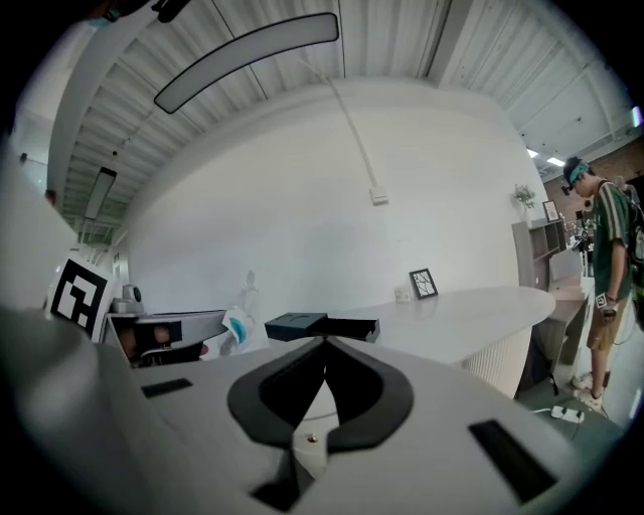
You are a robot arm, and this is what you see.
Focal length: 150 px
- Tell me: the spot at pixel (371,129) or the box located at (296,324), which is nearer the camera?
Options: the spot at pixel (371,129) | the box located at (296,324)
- the box located at (296,324)
